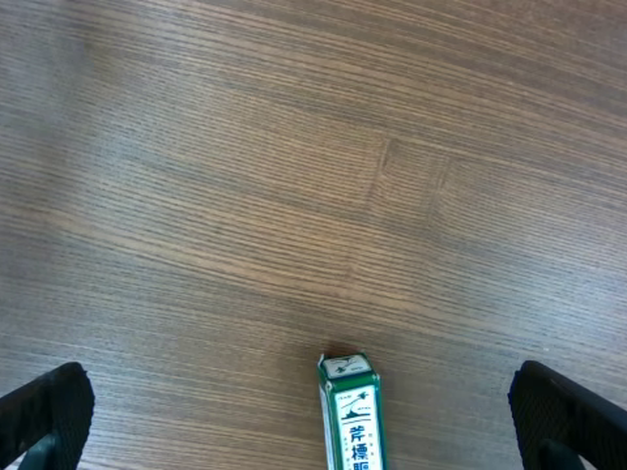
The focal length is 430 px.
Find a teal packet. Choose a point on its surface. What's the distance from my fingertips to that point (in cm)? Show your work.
Where the fingertips would meet: pixel (299, 386), depth: about 9.5 cm
Teal packet: pixel (350, 383), depth: about 22.1 cm
Ahead = object depth - fingertip depth = 22.1 - 9.5 = 12.6 cm
Right of the fingertips: about 2.5 cm
Down from the fingertips: about 4.3 cm
Straight-line distance = sqrt(ahead^2 + right^2 + down^2) = sqrt(12.6^2 + 2.5^2 + 4.3^2) = 13.5 cm
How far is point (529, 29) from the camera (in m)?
0.24
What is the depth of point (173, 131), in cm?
22.4
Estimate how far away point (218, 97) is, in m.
0.23
